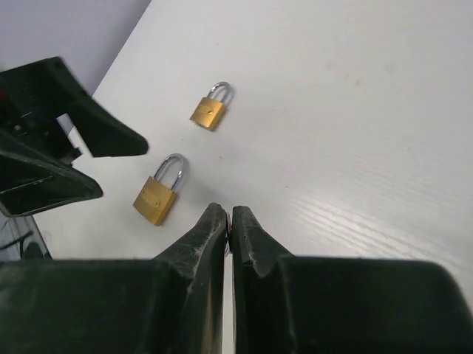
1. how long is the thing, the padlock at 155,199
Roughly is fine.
I make the padlock at 155,199 about 0.10 m.
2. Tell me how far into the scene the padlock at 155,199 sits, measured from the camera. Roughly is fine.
It's 0.39 m away.
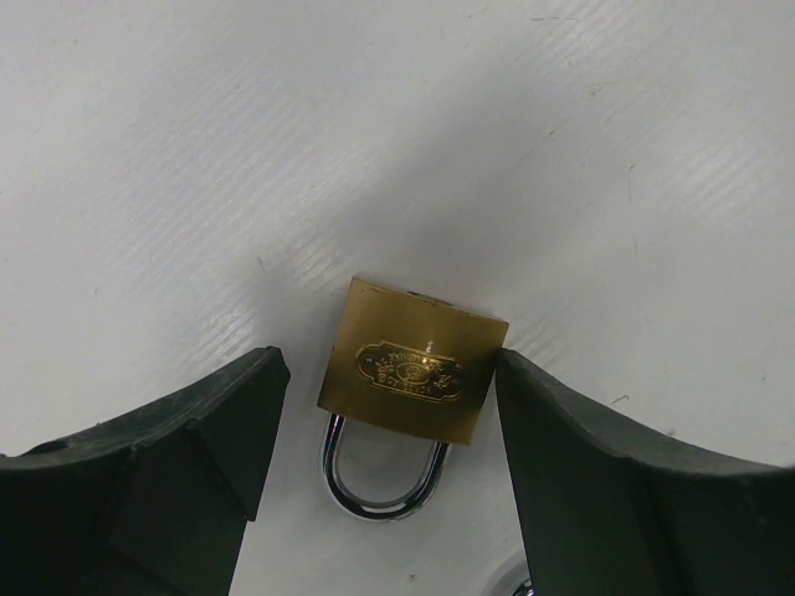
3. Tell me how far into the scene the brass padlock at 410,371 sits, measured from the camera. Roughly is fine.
It's 0.14 m away.
